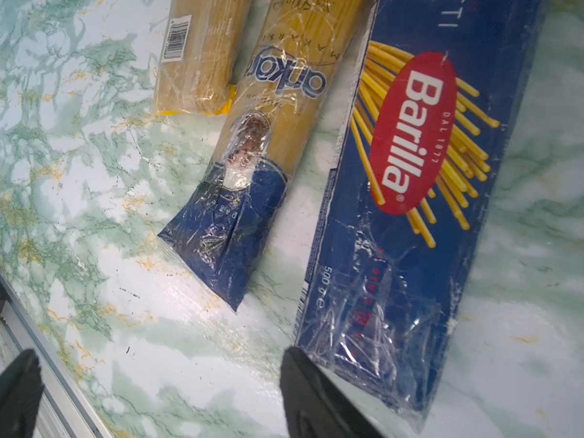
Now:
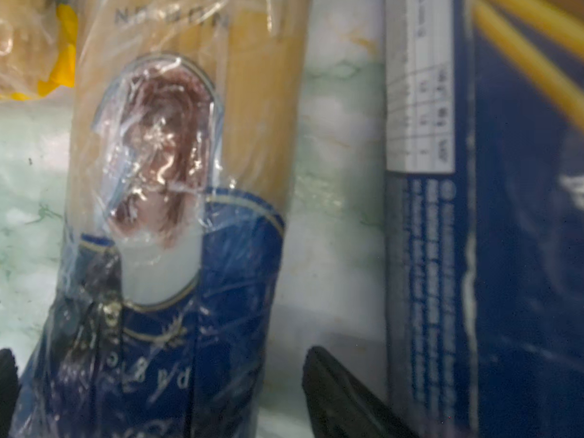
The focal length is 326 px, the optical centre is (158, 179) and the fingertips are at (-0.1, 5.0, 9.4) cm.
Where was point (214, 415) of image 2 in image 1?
[243, 231]
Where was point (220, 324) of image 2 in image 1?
[252, 202]
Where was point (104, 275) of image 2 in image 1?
[219, 176]
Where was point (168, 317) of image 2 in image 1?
[236, 194]
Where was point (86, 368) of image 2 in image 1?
[204, 204]
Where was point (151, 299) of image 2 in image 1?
[232, 187]
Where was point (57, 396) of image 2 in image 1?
[191, 212]
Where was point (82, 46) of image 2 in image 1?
[233, 102]
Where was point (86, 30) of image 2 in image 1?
[236, 97]
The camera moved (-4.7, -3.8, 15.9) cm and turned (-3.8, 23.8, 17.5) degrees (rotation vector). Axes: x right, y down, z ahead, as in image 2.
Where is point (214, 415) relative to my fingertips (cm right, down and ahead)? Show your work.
In image 1: (243, 231)
Lens distortion: small
With the camera's turn undone = (243, 231) rotated by (3.8, -23.8, -17.5) degrees = (115, 201)
Disparity in y = 201 - 415 = -214 px
Pixels from centre = 201 - 179 = 22 px
Depth = (focal length * move down - pixels from centre * move ahead) / disparity = (326 * (-3.8) - 22 * 15.9) / (-214) = (-1238.8 - 349.8) / (-214) = -1588.6 / (-214) = 7.4 cm
Right of the camera ≈ 1.3 cm
Down from the camera ≈ 5.1 cm
Offset = (right, down, depth) - fingertips = (1.3, 5.1, 7.4) - (-0.1, 5.0, 9.4) = (1.4, 0.1, -2.0) cm
Between the fingers? yes
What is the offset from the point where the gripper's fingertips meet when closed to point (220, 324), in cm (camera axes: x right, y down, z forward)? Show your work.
In image 1: (252, 202)
Lens distortion: small
With the camera's turn undone = (252, 202) rotated by (3.8, -23.8, -17.5) degrees = (115, 172)
Disparity in y = 172 - 324 = -152 px
Pixels from centre = 172 - 179 = -7 px
Depth = (focal length * move down - pixels from centre * move ahead) / disparity = (326 * (-3.8) - (-7) * 15.9) / (-152) = (-1238.8 - (-111.3)) / (-152) = -1127.5 / (-152) = 7.4 cm
Right of the camera ≈ 1.4 cm
Down from the camera ≈ 3.1 cm
Offset = (right, down, depth) - fingertips = (1.4, 3.1, 7.4) - (-0.1, 5.0, 9.4) = (1.5, -1.9, -2.0) cm
Between the fingers? no
